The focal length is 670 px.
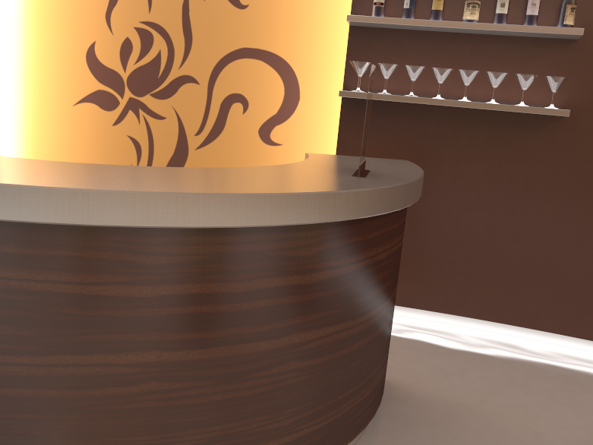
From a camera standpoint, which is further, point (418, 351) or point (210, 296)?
point (418, 351)

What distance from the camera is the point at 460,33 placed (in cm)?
397

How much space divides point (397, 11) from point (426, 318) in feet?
6.31

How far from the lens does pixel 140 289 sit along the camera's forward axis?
6.20 ft

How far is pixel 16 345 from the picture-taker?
1.84 meters

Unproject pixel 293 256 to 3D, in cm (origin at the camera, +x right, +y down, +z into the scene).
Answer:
(-1, 11, 212)

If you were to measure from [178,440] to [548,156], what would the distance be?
9.31 ft

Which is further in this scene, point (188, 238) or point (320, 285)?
point (320, 285)

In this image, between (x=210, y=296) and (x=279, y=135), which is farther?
(x=279, y=135)

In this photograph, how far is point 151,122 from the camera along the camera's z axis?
4.93 m

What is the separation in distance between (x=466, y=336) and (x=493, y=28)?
1.82 meters

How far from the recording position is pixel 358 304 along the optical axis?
2.44 metres

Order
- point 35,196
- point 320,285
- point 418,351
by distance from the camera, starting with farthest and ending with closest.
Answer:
point 418,351 > point 320,285 > point 35,196

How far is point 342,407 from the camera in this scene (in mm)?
2497

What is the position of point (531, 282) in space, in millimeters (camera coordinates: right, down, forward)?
(1401, 355, 4101)

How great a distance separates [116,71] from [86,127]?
47cm

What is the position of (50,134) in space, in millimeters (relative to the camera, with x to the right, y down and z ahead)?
(-1842, -657, 4947)

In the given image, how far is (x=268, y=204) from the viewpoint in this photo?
1.96 metres

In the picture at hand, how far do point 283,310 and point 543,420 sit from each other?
1.69 meters

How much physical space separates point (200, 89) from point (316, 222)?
3057mm

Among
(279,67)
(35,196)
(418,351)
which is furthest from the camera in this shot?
(279,67)

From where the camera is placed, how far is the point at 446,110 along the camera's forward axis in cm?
406

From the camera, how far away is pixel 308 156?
3.13 meters
